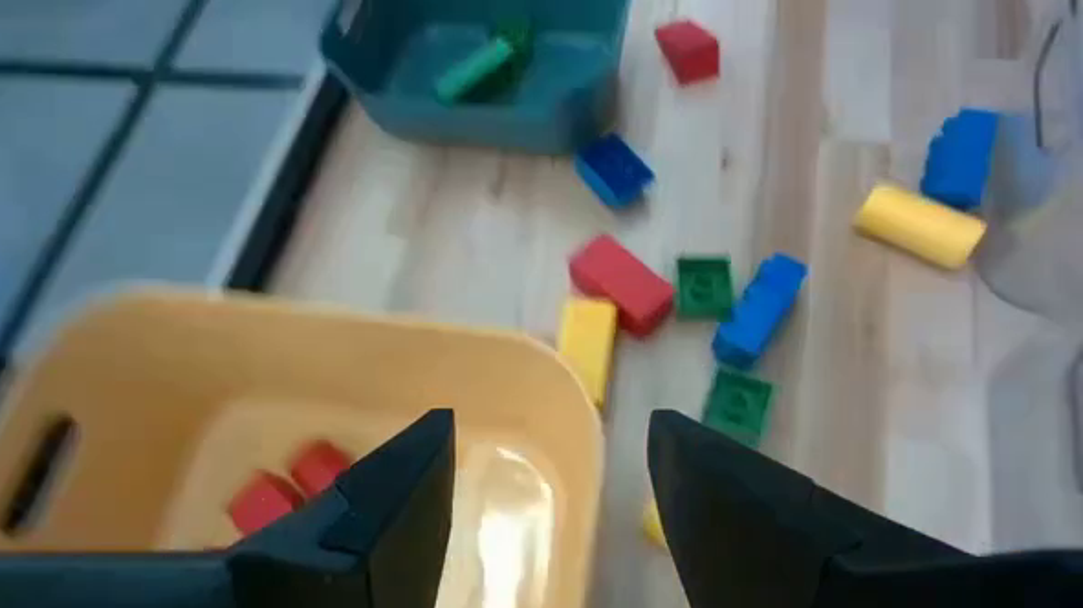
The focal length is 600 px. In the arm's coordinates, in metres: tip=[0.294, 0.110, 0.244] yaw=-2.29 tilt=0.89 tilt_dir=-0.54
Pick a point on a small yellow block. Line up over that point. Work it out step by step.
Small yellow block: at (589, 314)
Where the gripper would land: (620, 592)
Error right in the picture ≈ -0.002 m
Error up in the picture ≈ 0.146 m
Picture right, in the arm's axes = (cos(yaw), sin(yaw)) = (cos(-2.29), sin(-2.29)) = (-0.659, -0.752)
Picture up, in the arm's axes = (-sin(yaw), cos(yaw)) = (0.752, -0.659)
Move = error right * picture right + error up * picture up = -0.002 * (-0.659, -0.752) + 0.146 * (0.752, -0.659) = (0.111, -0.095) m
New position = tip + move = (0.294, 0.110) + (0.111, -0.095) = (0.405, 0.015) m
Length of the move = sqrt(0.111^2 + (-0.095)^2) = 0.146 m
Lined up already (within 0.02 m)? 0.146 >= 0.02, so no
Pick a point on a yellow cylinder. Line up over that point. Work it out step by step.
Yellow cylinder: at (929, 229)
Where the gripper would land: (620, 592)
Error right in the picture ≈ 0.195 m
Error up in the picture ≈ 0.183 m
Picture right, in the arm's axes = (cos(yaw), sin(yaw)) = (cos(-2.29), sin(-2.29)) = (-0.659, -0.752)
Picture up, in the arm's axes = (-sin(yaw), cos(yaw)) = (0.752, -0.659)
Move = error right * picture right + error up * picture up = 0.195 * (-0.659, -0.752) + 0.183 * (0.752, -0.659) = (0.009, -0.267) m
New position = tip + move = (0.294, 0.110) + (0.009, -0.267) = (0.303, -0.157) m
Length of the move = sqrt(0.009^2 + (-0.267)^2) = 0.267 m
Lined up already (within 0.02 m)? 0.267 >= 0.02, so no
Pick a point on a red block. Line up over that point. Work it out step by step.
Red block: at (612, 275)
Where the gripper would land: (620, 592)
Error right in the picture ≈ 0.014 m
Error up in the picture ≈ 0.171 m
Picture right, in the arm's axes = (cos(yaw), sin(yaw)) = (cos(-2.29), sin(-2.29)) = (-0.659, -0.752)
Picture up, in the arm's axes = (-sin(yaw), cos(yaw)) = (0.752, -0.659)
Move = error right * picture right + error up * picture up = 0.014 * (-0.659, -0.752) + 0.171 * (0.752, -0.659) = (0.119, -0.123) m
New position = tip + move = (0.294, 0.110) + (0.119, -0.123) = (0.413, -0.013) m
Length of the move = sqrt(0.119^2 + (-0.123)^2) = 0.171 m
Lined up already (within 0.02 m)? 0.171 >= 0.02, so no
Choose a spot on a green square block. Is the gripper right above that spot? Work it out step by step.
Green square block: at (739, 401)
Where the gripper would land: (620, 592)
Error right in the picture ≈ 0.074 m
Error up in the picture ≈ 0.093 m
Picture right, in the arm's axes = (cos(yaw), sin(yaw)) = (cos(-2.29), sin(-2.29)) = (-0.659, -0.752)
Picture up, in the arm's axes = (-sin(yaw), cos(yaw)) = (0.752, -0.659)
Move = error right * picture right + error up * picture up = 0.074 * (-0.659, -0.752) + 0.093 * (0.752, -0.659) = (0.021, -0.117) m
New position = tip + move = (0.294, 0.110) + (0.021, -0.117) = (0.315, -0.007) m
Length of the move = sqrt(0.021^2 + (-0.117)^2) = 0.119 m
Lined up (within 0.02 m)? 0.119 >= 0.02, so no
